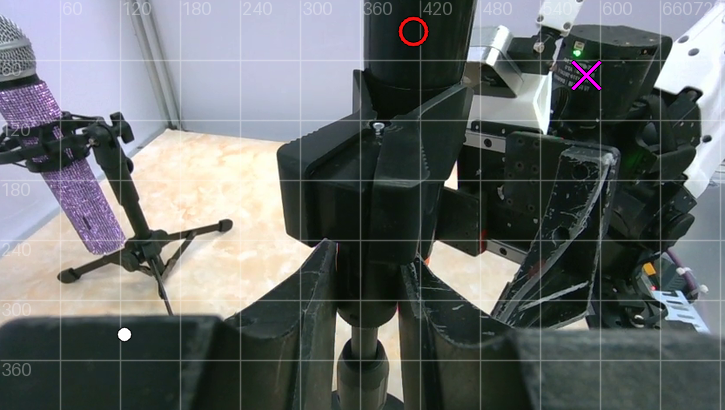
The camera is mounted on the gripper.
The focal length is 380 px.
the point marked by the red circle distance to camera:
0.12 m.
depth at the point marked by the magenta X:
0.24 m.
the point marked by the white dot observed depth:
0.03 m.
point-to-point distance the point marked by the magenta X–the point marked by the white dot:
0.28 m.
